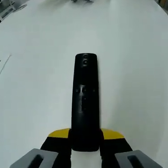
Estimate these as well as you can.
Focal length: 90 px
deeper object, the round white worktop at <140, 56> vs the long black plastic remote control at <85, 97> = the round white worktop
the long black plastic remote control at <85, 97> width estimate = 3.5 cm
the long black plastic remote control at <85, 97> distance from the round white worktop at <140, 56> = 14.5 cm
